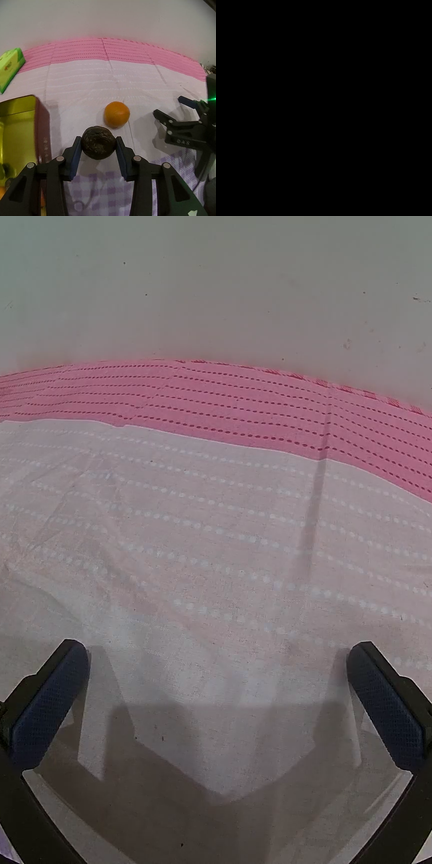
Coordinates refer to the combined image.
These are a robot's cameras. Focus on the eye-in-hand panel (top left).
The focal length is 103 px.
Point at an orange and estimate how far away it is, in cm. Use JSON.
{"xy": [117, 114], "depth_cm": 14.5}
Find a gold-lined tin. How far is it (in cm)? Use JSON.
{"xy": [42, 119], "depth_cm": 13.3}
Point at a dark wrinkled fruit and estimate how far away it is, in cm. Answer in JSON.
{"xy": [99, 145], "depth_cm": 10.5}
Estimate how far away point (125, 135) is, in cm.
16.3
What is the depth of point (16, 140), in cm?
14.0
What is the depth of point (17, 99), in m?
0.125
